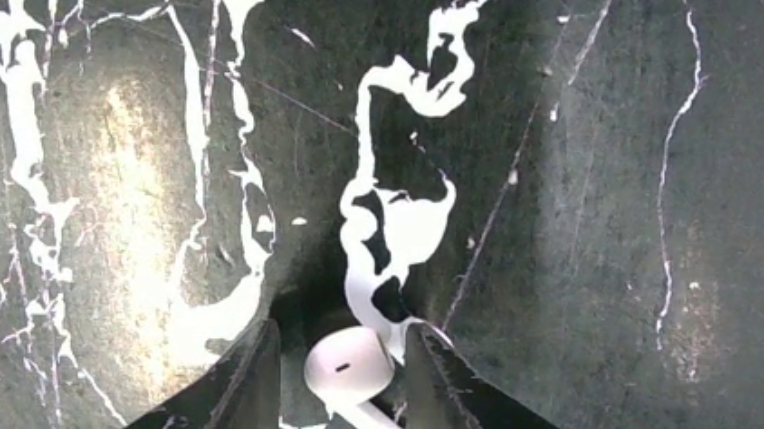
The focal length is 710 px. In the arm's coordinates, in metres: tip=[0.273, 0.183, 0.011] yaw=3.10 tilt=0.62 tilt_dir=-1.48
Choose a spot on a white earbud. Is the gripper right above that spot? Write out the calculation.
White earbud: at (348, 364)
Going straight down, the gripper lands at: (337, 338)
Gap right in the picture ≈ 0.002 m
Gap up in the picture ≈ -0.006 m
Picture right, in the arm's axes = (cos(yaw), sin(yaw)) = (cos(3.10), sin(3.10)) = (-0.999, 0.042)
Picture up, in the arm's axes = (-sin(yaw), cos(yaw)) = (-0.042, -0.999)
Move = gap right × picture right + gap up × picture up = 0.002 × (-0.999, 0.042) + (-0.006) × (-0.042, -0.999) = (-0.002, 0.006) m
Goal = tip + move = (0.273, 0.183) + (-0.002, 0.006) = (0.271, 0.189) m
Length of the move = √((-0.002)² + 0.006²) = 0.006 m
Lined up (within 0.02 m)? 0.006 < 0.02, so yes
